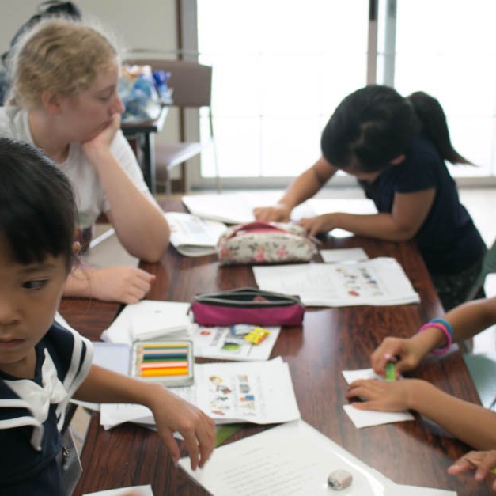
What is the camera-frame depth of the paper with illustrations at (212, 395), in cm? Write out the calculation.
Edge pixels: (100, 407), (294, 390)
Real size across the line of sight ≈ 34.5 cm
Apparent size = √((294 - 100)² + (407 - 390)²) = 195 px
Focal length ≈ 710 px
Distance from the camera = focal length × real size / apparent size = 710 × 34.5 / 195 = 125.6 cm
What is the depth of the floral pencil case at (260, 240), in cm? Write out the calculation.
Edge pixels: (217, 242), (316, 243)
Real size across the line of sight ≈ 25.7 cm
Apparent size = √((316 - 217)² + (243 - 242)²) = 99 px
Distance from the camera = focal length × real size / apparent size = 710 × 25.7 / 99 = 184.3 cm
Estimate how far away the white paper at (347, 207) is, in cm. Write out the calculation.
Edge pixels: (310, 206), (374, 205)
Real size across the line of sight ≈ 21.5 cm
Apparent size = √((374 - 310)² + (206 - 205)²) = 64 px
Distance from the camera = focal length × real size / apparent size = 710 × 21.5 / 64 = 238.5 cm
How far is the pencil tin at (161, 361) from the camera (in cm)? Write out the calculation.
Edge pixels: (130, 363), (194, 363)
Real size across the line of sight ≈ 12.0 cm
Apparent size = 194 - 130 = 64 px
Distance from the camera = focal length × real size / apparent size = 710 × 12.0 / 64 = 133.1 cm
